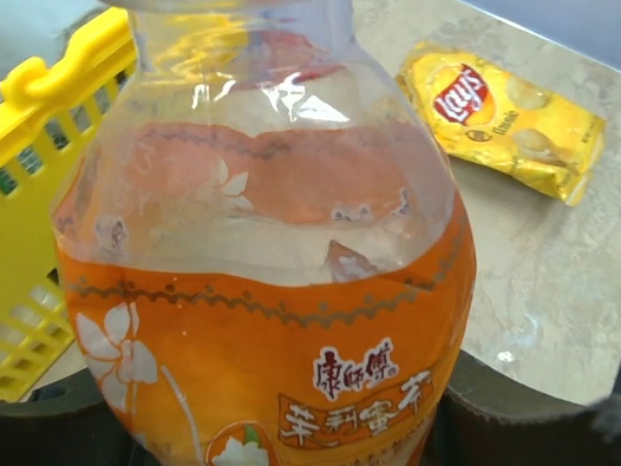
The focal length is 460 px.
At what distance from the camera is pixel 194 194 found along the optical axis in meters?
0.064

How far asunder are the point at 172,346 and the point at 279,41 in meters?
0.042

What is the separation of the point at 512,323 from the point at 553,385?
0.191 ft

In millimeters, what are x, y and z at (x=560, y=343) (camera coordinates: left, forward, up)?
(-220, 394, -98)

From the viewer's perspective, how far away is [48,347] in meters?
0.351

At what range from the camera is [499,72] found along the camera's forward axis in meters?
0.507

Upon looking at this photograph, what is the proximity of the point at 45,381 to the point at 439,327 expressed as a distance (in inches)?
15.69

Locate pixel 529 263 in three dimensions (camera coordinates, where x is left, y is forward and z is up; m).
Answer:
(-0.209, 0.430, -0.029)

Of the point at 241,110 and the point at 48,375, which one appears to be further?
the point at 48,375

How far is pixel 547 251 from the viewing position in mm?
436

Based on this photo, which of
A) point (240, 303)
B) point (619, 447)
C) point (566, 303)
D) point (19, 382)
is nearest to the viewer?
point (619, 447)

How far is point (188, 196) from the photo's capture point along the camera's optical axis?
0.064m

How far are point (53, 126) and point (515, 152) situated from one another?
381mm

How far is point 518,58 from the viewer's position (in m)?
0.564

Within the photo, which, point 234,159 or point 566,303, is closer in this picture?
point 234,159

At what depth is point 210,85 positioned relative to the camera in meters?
0.067

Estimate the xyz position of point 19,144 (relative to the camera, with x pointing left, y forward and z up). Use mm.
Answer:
(129, 207, 39)

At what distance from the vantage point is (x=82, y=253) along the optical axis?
0.213 ft

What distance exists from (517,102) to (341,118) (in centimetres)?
49.5

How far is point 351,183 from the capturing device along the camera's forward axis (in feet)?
0.200

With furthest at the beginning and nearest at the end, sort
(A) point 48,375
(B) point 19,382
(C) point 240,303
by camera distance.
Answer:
(A) point 48,375 > (B) point 19,382 > (C) point 240,303

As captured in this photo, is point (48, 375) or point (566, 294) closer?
point (48, 375)

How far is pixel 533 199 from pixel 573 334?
14.1 cm
